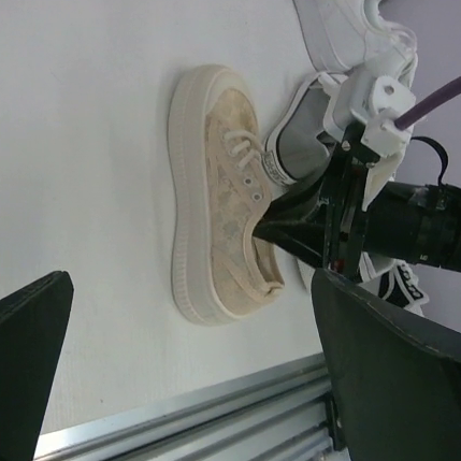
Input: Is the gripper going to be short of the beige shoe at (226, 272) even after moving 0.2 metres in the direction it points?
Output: No.
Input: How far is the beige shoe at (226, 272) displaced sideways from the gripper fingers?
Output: Right by 0.030 metres.
